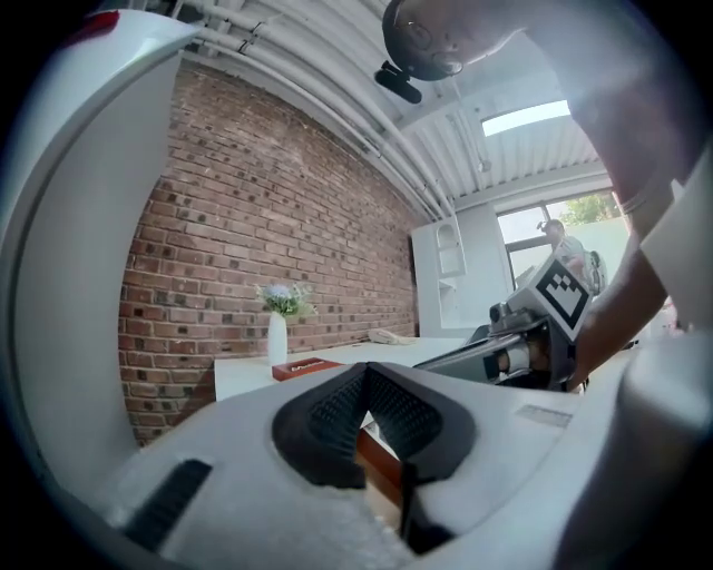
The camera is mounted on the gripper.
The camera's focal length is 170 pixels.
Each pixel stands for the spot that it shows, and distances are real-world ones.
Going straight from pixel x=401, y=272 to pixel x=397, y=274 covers 4.0 inches.
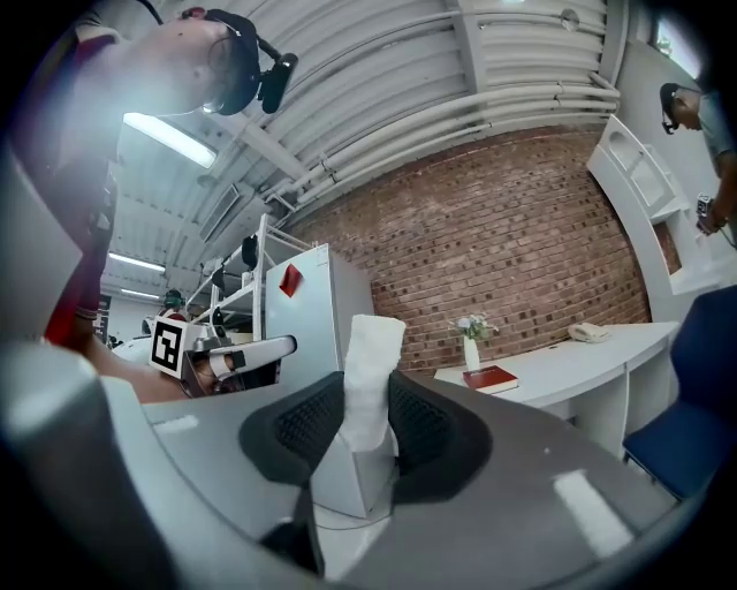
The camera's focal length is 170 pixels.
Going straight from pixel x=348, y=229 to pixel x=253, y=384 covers 63.8 inches.
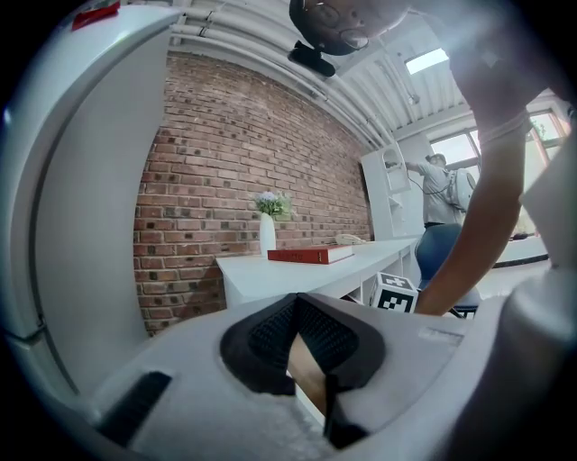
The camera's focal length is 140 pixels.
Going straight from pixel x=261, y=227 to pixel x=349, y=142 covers 78.1 inches.
